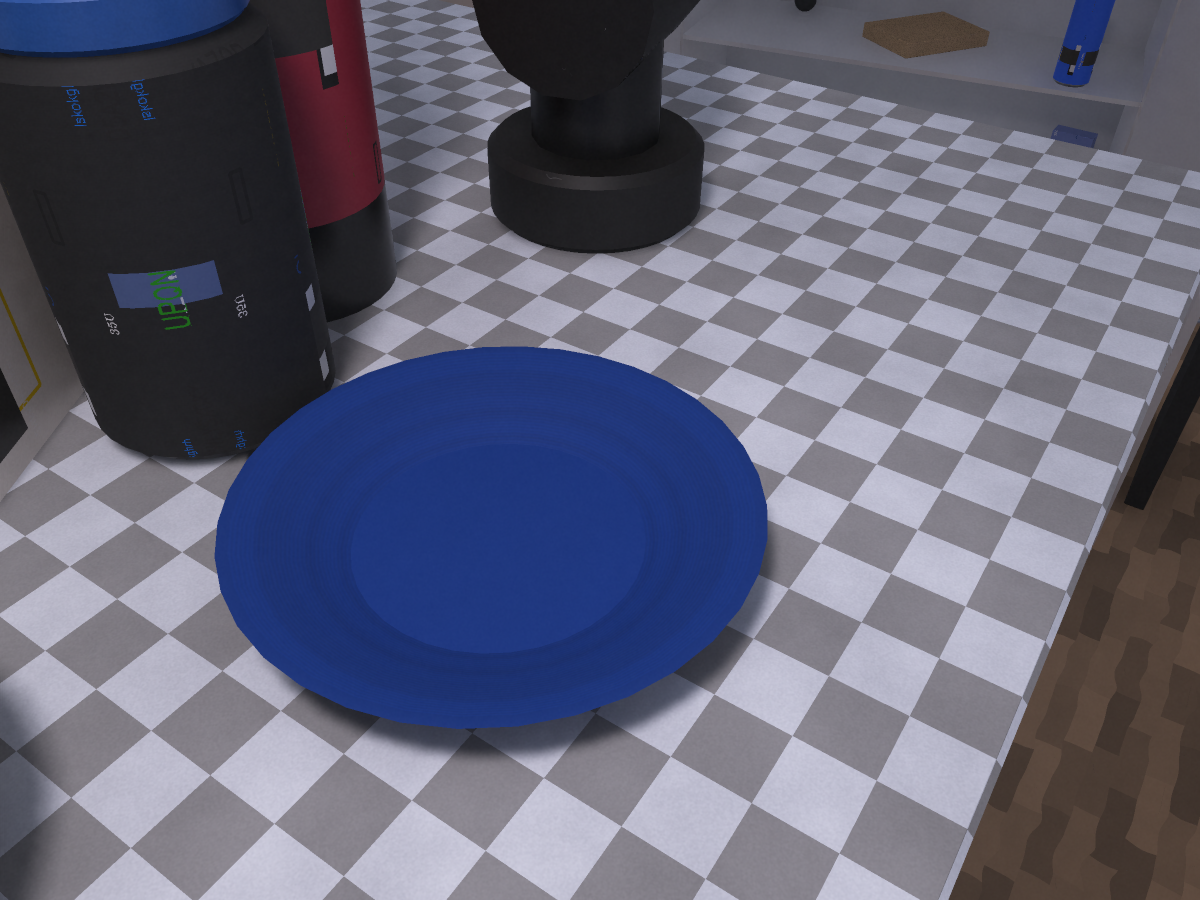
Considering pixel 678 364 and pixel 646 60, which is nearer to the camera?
pixel 678 364

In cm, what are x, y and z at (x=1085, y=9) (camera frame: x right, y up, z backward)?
(71.5, 64.9, -146.4)

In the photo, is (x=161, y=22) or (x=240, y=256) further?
(x=240, y=256)

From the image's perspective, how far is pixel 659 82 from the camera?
41.5 cm

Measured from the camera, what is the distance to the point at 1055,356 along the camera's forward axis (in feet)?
1.22

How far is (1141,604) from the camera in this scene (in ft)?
5.00

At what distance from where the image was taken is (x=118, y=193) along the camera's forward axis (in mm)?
256

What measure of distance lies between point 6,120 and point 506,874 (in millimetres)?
218

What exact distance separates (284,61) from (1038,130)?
1809 millimetres

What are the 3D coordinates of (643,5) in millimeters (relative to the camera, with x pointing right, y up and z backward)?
(16, 160, -358)

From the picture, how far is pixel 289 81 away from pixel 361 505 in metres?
0.14

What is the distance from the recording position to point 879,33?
5.472ft

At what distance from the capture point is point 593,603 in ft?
0.89

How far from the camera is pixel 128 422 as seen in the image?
0.31m

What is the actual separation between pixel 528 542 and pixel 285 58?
0.580 ft

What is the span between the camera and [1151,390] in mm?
356

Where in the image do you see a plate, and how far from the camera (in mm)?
(491, 537), 290 mm

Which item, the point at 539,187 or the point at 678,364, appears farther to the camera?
the point at 539,187
